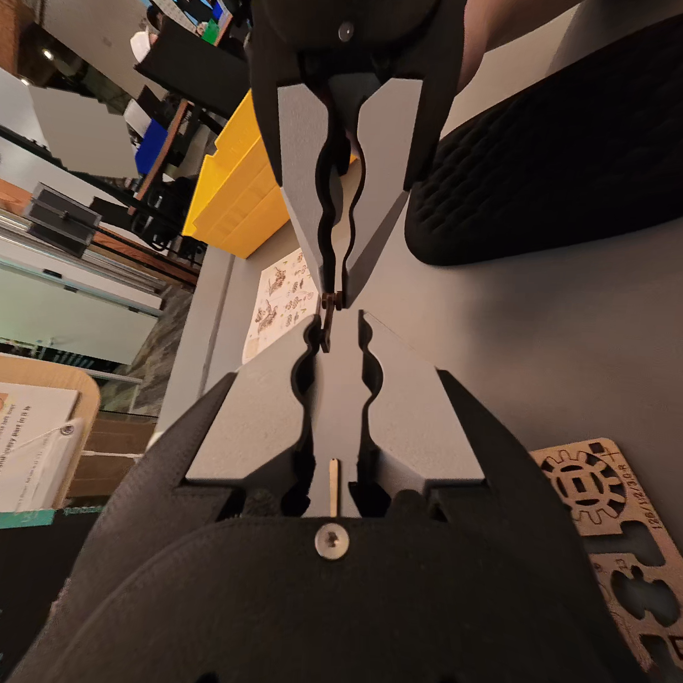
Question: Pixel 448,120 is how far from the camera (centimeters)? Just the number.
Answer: 27.5

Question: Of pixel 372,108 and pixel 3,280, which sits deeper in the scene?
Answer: pixel 3,280

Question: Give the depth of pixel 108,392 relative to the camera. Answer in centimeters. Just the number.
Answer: 452.1

